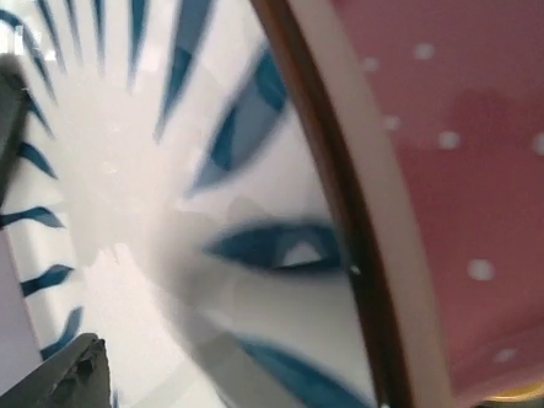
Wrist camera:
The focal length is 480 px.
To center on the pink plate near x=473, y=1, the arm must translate right.
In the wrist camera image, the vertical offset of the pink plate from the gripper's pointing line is 5.5 cm up.
